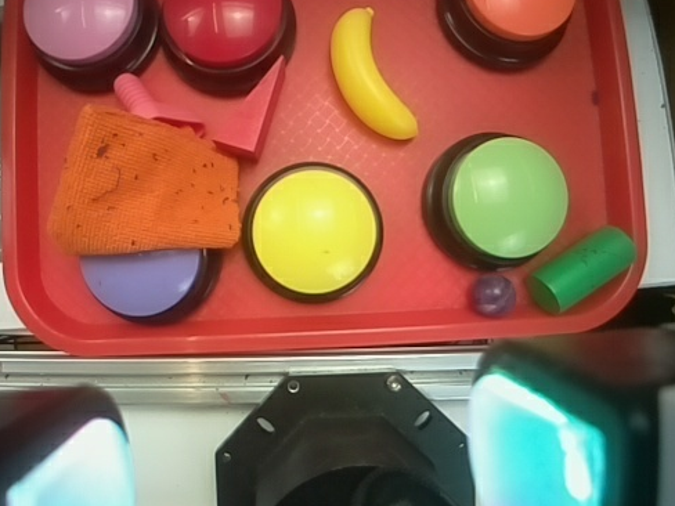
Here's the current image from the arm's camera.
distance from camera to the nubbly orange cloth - 226 mm
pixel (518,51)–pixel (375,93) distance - 96 mm
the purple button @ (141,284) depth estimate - 256 mm
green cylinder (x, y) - (583,268)
